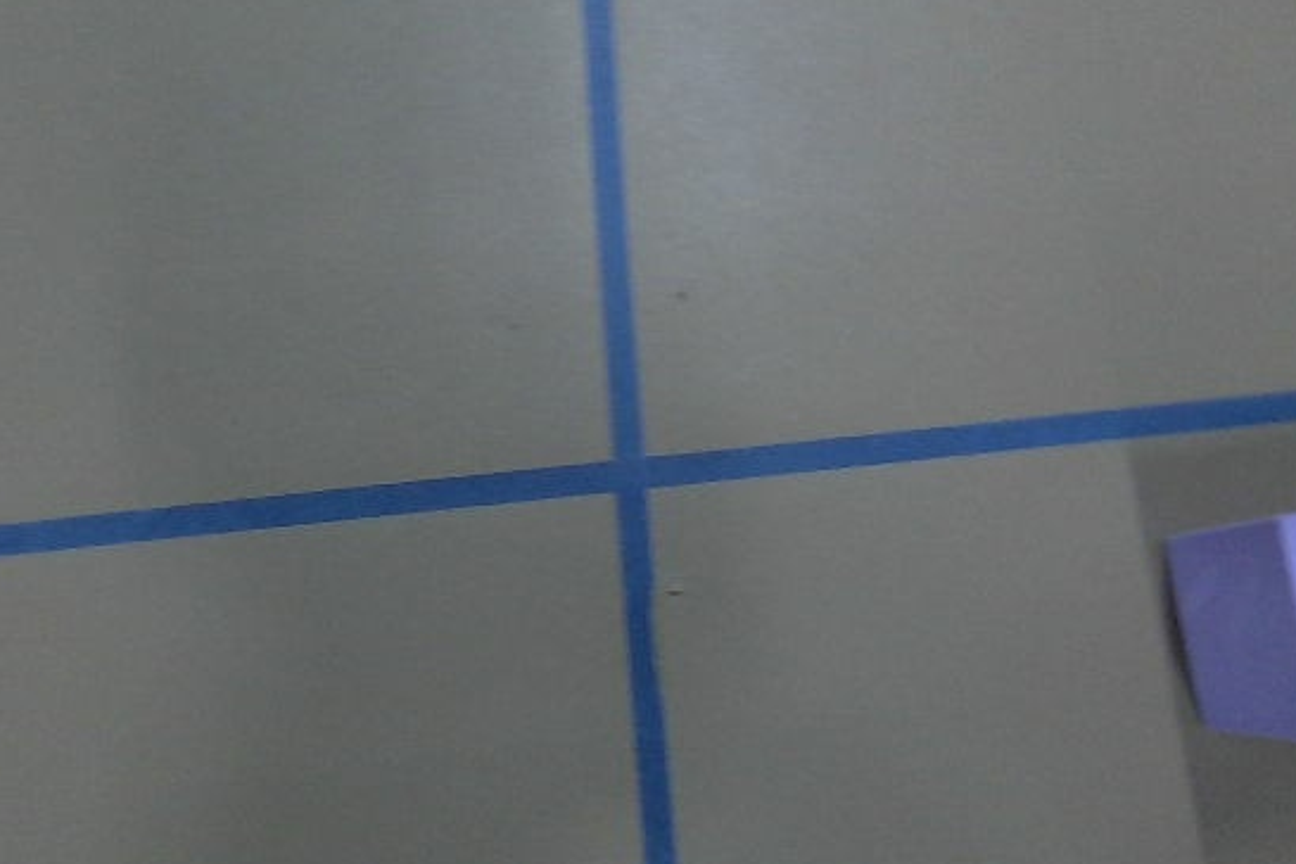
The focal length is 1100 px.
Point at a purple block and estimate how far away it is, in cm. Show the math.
Position in the image: (1268, 594)
Edges: (1267, 521), (1267, 734)
Size in the image = 734 − 521 = 213 px
Actual size ≈ 6.0 cm
Depth = focal length × actual size ÷ size in the image = 1100 × 6.0 ÷ 213 = 31.0 cm
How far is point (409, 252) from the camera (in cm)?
33.6
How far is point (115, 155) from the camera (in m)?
0.33
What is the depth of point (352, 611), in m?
0.33
